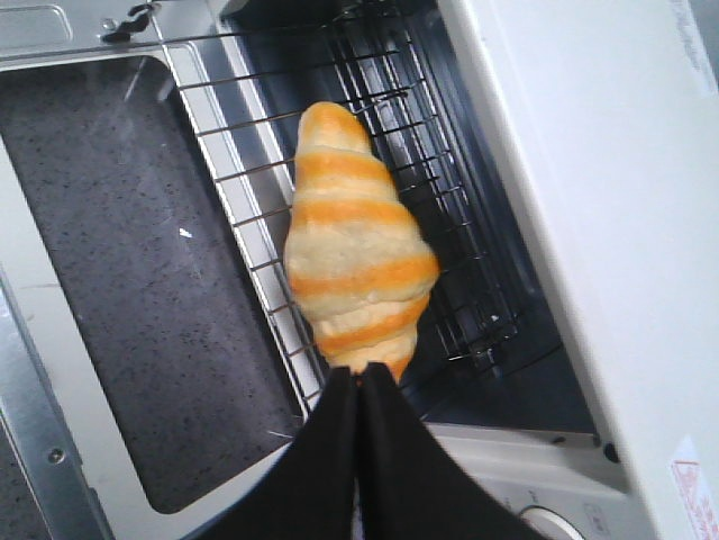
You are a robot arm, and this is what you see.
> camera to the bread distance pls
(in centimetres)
25.0 centimetres.
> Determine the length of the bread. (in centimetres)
12.5 centimetres.
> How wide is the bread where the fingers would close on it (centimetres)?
6.6 centimetres.
